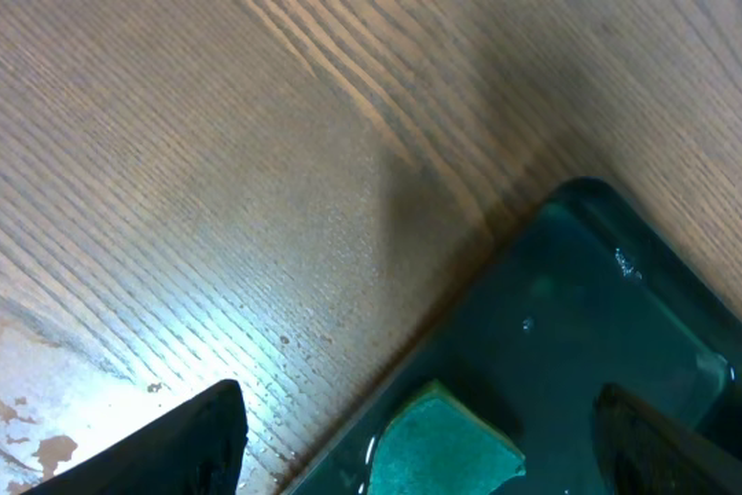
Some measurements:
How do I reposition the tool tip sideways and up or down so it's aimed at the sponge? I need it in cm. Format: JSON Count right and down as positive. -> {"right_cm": 1.4, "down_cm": 12.1}
